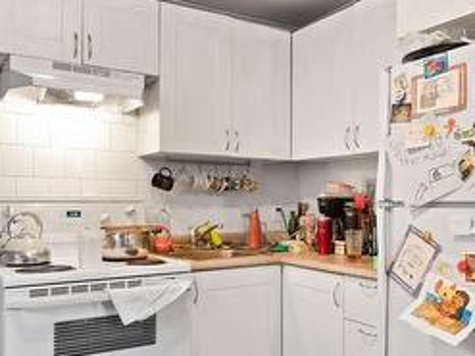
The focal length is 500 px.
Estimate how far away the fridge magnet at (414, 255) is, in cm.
170.7
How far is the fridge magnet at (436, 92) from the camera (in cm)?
162.1
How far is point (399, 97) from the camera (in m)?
1.775
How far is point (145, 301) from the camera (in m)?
2.084
